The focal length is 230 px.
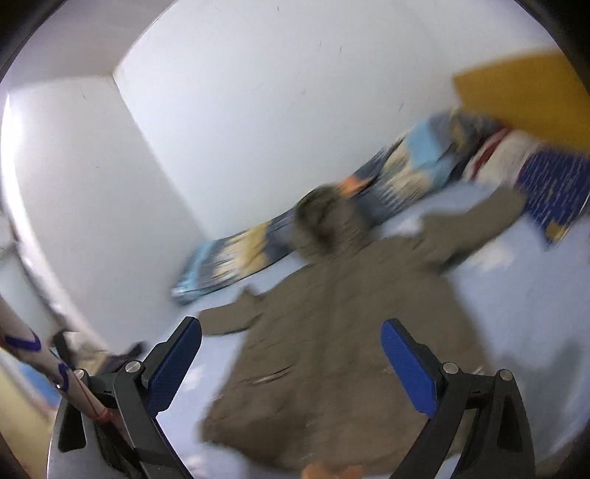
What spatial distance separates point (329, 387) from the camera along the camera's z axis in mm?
301

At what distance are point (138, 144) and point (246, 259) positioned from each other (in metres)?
1.221

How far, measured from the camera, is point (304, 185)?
1267 millimetres

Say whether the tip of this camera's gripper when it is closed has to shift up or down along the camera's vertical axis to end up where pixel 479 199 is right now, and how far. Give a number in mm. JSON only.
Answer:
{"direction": "up", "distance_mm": 198}

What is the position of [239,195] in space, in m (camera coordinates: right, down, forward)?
(-0.328, -0.370, 1.377)

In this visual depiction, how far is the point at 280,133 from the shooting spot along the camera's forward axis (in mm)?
1137

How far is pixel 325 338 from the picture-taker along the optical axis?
1.301 feet

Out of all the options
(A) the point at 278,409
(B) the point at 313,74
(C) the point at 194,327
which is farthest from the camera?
(B) the point at 313,74

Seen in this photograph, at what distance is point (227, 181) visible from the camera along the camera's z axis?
134.6 centimetres

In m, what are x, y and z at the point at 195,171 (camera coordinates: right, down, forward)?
(-0.634, -0.544, 1.348)

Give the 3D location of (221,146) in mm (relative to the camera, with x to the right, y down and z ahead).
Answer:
(-427, -657, 1230)

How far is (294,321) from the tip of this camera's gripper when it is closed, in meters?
0.380

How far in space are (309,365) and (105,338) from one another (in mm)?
939

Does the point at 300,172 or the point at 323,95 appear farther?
the point at 300,172

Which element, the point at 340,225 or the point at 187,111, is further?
the point at 187,111

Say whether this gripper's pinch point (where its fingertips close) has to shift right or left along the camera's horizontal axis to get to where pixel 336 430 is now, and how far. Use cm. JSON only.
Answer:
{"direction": "right", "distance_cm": 5.9}

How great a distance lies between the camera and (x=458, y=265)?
14.85 inches

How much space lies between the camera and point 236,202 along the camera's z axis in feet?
4.619

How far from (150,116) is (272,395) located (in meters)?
1.768

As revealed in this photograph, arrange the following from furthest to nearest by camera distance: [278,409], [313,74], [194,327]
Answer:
[313,74] > [278,409] > [194,327]

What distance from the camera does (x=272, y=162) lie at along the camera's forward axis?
1.233m

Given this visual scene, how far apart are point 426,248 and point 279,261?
609mm

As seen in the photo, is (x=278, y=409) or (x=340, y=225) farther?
(x=340, y=225)

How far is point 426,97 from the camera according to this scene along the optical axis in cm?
84.7

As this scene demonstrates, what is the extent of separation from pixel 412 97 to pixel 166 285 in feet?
5.603

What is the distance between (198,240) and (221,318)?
0.956 meters

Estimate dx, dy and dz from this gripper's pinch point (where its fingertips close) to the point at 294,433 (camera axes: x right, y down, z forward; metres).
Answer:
(0.004, 0.228, 0.128)
